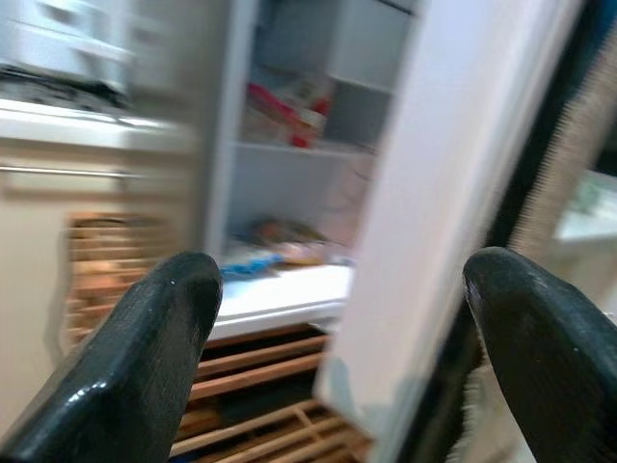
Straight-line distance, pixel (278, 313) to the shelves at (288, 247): 111 mm.
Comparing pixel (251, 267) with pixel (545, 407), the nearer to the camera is pixel (545, 407).
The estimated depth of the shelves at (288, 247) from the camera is 588 mm.
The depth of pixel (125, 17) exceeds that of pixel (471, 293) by 814 mm.
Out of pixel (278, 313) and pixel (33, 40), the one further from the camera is pixel (33, 40).
